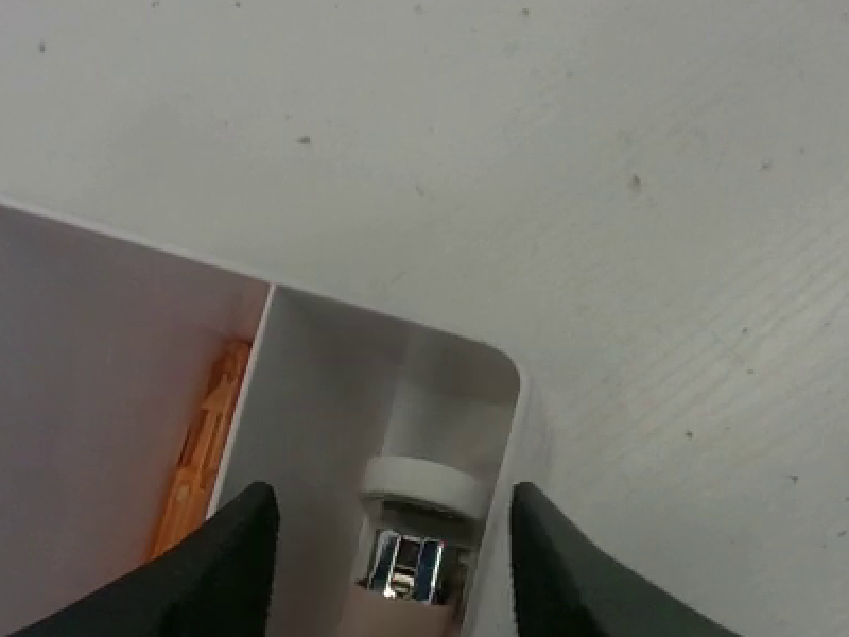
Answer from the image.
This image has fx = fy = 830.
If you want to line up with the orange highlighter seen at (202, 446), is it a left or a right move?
Left
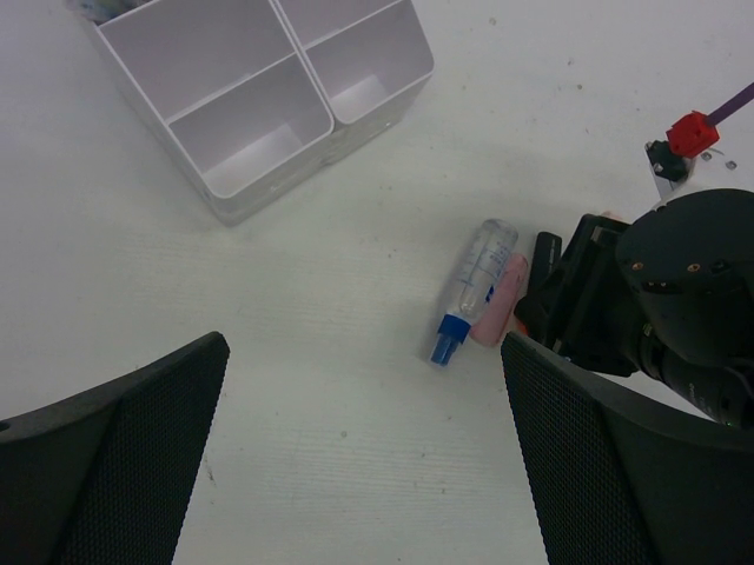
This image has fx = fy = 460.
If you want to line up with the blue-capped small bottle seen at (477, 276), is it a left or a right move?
Right
